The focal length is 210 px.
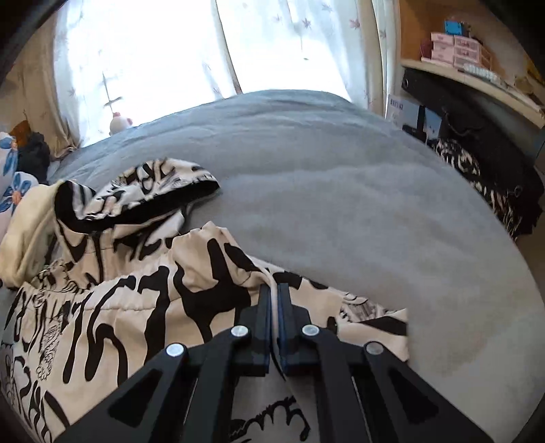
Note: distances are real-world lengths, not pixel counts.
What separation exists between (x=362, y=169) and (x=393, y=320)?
0.27 m

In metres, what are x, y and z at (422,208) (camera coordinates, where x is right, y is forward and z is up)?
(0.230, 0.256, 0.040)

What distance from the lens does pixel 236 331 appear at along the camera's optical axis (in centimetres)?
7.4

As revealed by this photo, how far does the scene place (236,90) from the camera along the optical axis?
2.811 ft

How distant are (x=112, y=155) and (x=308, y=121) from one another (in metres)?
0.66

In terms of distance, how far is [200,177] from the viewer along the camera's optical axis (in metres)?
0.30

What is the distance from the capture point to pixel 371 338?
0.473ft

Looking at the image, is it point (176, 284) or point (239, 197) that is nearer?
point (176, 284)

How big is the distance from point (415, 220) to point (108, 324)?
1.224 ft

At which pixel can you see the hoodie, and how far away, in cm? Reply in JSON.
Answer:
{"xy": [136, 307], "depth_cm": 13.3}

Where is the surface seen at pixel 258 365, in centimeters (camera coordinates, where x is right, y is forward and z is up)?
(-0.5, 6.3, -4.6)

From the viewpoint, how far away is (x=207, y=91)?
847mm

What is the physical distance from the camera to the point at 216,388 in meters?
0.05

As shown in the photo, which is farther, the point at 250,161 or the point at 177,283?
the point at 250,161

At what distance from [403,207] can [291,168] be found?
0.19m

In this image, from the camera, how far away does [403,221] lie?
243 mm

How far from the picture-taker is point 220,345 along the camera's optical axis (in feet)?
0.22

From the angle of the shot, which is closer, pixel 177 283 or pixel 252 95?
pixel 177 283
